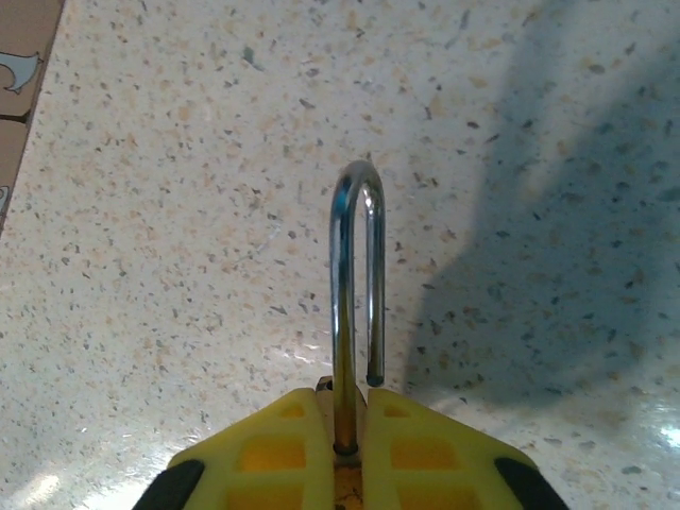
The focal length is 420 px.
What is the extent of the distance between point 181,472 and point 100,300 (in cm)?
11.6

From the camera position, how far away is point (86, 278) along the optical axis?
155 mm

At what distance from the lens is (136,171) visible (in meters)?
0.132

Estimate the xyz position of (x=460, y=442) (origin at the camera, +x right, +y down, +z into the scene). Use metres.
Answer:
(0.020, 0.031, 0.069)

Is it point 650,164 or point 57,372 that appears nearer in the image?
point 650,164

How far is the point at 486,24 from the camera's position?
0.270 feet

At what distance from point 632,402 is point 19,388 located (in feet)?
0.789

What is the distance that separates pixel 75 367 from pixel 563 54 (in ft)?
0.643

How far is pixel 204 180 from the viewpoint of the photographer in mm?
121

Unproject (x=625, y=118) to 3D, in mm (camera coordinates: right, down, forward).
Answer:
(52, -26, 76)

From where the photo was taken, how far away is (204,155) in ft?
0.390

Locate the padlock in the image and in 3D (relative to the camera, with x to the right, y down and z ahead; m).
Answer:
[342,319], at (0.000, 0.011, 0.074)

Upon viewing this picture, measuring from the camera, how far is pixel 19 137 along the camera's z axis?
0.148 m

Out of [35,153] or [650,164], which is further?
[35,153]

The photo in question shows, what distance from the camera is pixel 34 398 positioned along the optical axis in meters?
0.190

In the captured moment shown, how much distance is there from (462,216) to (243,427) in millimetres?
62

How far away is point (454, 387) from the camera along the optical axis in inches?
4.00

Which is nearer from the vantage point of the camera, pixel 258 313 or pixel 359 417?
pixel 359 417
